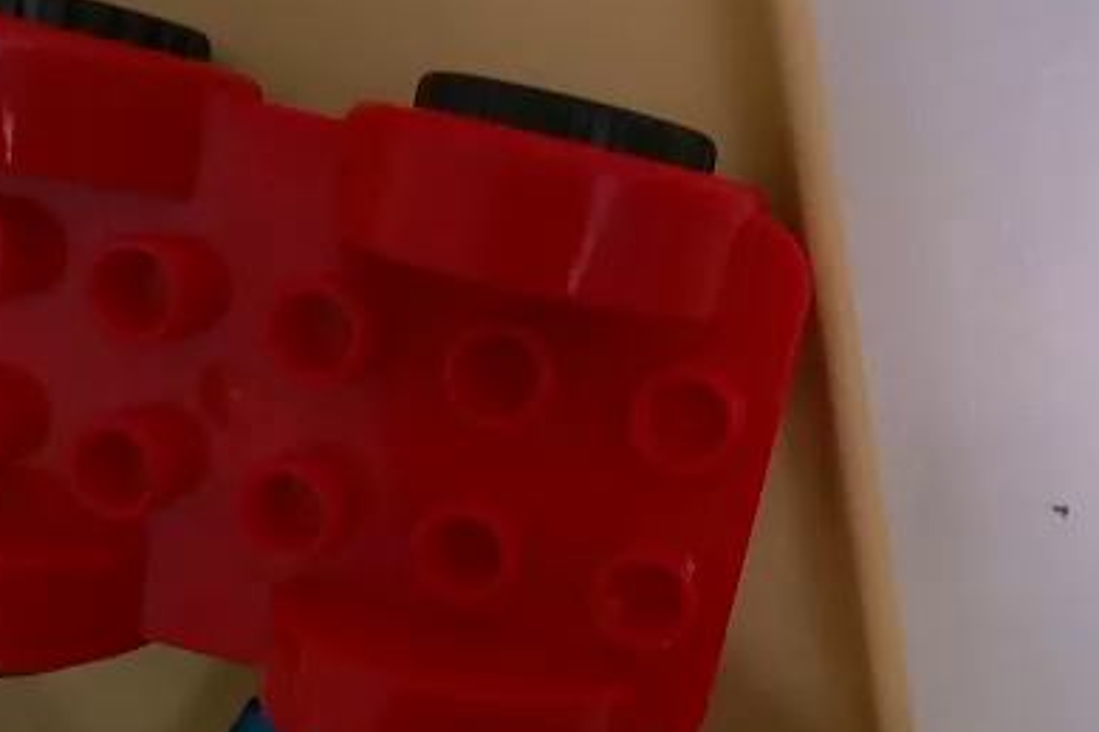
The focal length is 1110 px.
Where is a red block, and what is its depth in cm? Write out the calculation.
Pixel: (388, 405)
Edge pixels: (175, 641), (294, 112)
Apparent span = sqrt((294 - 175)^2 + (641 - 112)^2) = 542 px
Actual span ≈ 5.0 cm
Distance from the camera = focal length * actual span / apparent span = 1110 * 5.0 / 542 = 10.2 cm
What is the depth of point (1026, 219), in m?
0.111
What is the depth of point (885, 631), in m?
0.109
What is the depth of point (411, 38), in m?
0.110
